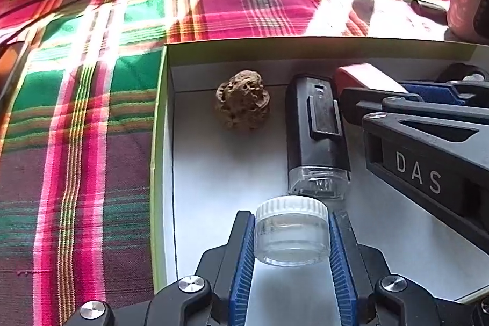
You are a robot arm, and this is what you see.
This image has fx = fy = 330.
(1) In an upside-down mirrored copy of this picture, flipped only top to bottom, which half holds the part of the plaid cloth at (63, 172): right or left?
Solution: left
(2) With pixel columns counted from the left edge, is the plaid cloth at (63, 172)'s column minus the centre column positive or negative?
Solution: negative
